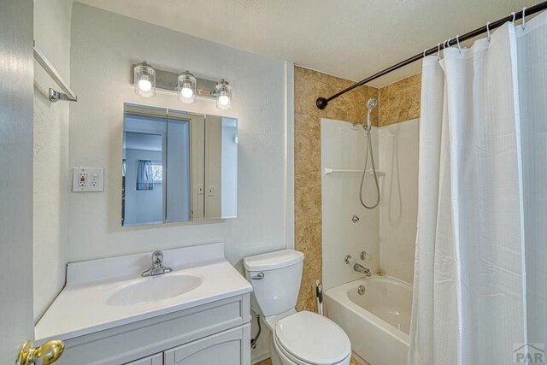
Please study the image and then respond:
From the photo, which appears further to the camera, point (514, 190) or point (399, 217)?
point (399, 217)

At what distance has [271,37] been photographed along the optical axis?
1.46m

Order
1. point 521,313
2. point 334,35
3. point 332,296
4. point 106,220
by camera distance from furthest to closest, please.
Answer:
point 332,296 → point 334,35 → point 106,220 → point 521,313

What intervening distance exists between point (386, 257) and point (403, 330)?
2.01 ft

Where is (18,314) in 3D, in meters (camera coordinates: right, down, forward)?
(-0.52, 0.27, 0.45)

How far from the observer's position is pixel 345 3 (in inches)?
46.5

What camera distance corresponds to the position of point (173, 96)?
54.9 inches

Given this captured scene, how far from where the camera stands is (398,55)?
5.59 feet

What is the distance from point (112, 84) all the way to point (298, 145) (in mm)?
1282

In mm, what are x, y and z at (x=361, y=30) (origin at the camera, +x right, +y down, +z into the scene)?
(563, -968, 1395)

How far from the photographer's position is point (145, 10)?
1230 millimetres

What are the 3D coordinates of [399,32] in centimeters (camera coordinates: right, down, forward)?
(81, -97, 142)

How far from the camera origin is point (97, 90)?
1202mm

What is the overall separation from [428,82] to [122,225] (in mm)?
1845

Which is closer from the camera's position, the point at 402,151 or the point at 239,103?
the point at 239,103

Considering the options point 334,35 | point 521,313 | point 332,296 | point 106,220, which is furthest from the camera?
point 332,296

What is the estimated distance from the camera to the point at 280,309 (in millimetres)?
1482

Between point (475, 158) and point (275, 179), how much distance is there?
3.80 feet

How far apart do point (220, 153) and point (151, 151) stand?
407mm

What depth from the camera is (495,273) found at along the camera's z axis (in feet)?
3.13

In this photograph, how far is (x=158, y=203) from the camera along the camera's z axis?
1313mm

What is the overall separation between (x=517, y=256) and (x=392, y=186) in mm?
1354

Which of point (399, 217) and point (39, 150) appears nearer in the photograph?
point (39, 150)
